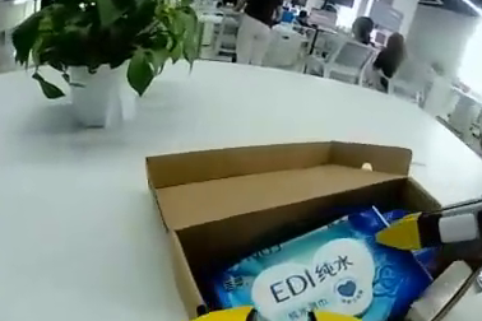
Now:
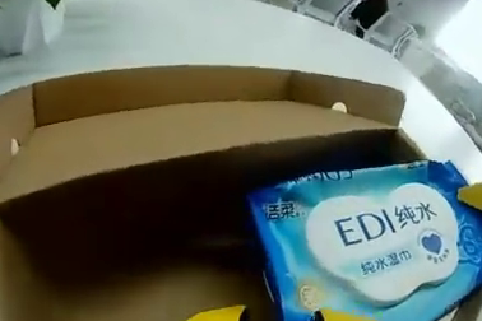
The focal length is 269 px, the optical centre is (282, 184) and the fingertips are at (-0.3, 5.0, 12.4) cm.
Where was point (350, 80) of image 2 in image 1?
[371, 146]
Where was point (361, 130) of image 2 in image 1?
[382, 182]
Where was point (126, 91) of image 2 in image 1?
[217, 165]
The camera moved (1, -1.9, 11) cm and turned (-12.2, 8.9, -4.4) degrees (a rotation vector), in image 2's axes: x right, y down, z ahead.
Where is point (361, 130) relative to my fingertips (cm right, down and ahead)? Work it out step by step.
Same point in image 1: (382, 182)
Lens distortion: too large to triangulate
Depth: about 19.6 cm
Right of the camera: about 6.0 cm
Down from the camera: about -4.1 cm
From the fingertips = (right, down, depth) - fingertips = (6.0, -4.1, 19.6) - (-0.3, 5.0, 12.4) = (6.3, -9.1, 7.2) cm
If I closed now, would that point be between the fingertips? no
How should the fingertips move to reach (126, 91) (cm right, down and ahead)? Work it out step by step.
Same point in image 1: (217, 165)
Lens distortion: too large to triangulate
Depth: about 20.1 cm
Right of the camera: about -13.9 cm
Down from the camera: about -8.4 cm
From the fingertips = (right, down, depth) - fingertips = (-13.9, -8.4, 20.1) - (-0.3, 5.0, 12.4) = (-13.6, -13.4, 7.7) cm
If I closed now, would that point be between the fingertips? no
